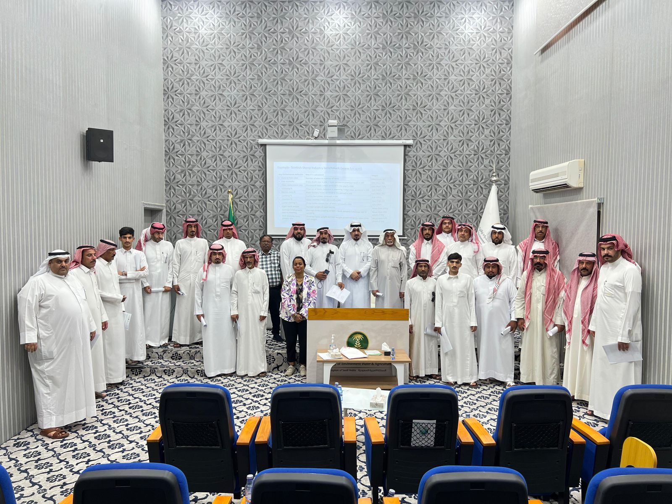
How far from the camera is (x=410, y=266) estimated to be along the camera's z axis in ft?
22.3

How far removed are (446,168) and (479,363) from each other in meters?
3.57

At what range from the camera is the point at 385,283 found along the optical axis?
6621 mm

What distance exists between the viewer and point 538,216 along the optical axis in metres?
6.84

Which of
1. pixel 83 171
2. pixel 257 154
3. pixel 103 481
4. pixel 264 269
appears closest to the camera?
pixel 103 481

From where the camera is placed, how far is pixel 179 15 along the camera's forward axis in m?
7.98

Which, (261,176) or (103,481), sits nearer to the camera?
(103,481)

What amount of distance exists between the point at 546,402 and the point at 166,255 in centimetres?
537

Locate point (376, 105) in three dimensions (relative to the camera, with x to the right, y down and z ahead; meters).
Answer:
(0.66, -2.40, 8.03)

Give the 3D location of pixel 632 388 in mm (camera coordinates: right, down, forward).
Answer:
(1536, 708, 2541)

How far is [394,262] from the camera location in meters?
6.60

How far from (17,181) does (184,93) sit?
4.16 m

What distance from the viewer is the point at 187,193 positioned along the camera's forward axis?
8.09 metres

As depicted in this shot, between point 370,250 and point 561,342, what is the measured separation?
264 centimetres

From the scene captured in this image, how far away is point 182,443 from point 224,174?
19.4 ft

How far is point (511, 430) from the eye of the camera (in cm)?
262

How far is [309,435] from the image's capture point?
105 inches

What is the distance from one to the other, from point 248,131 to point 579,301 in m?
5.55

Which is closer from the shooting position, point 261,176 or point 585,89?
point 585,89

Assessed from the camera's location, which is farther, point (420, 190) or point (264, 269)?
point (420, 190)

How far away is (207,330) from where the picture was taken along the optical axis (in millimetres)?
5773

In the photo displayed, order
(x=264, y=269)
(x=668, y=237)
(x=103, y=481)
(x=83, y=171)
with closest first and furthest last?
(x=103, y=481) < (x=668, y=237) < (x=83, y=171) < (x=264, y=269)

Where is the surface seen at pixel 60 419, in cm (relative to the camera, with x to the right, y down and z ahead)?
(-239, 145, 427)
